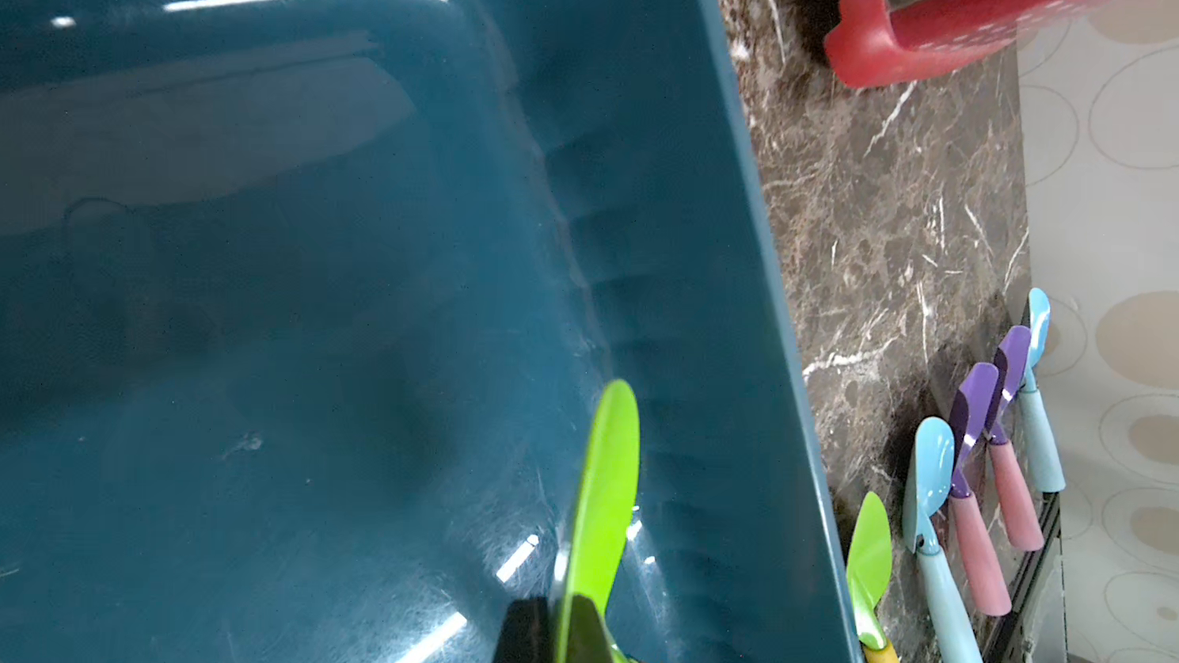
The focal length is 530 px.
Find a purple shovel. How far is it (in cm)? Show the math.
Position in the image: (975, 395)
Endpoints: (969, 373), (983, 612)
Apparent size = √((983 - 969)² + (612 - 373)²) = 239 px
Real size ≈ 20.0 cm
Distance = focal length × real size / apparent size = 530 × 20.0 / 239 = 44.4 cm
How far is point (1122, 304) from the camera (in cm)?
58.0
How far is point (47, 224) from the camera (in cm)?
10.8
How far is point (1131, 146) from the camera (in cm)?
53.4
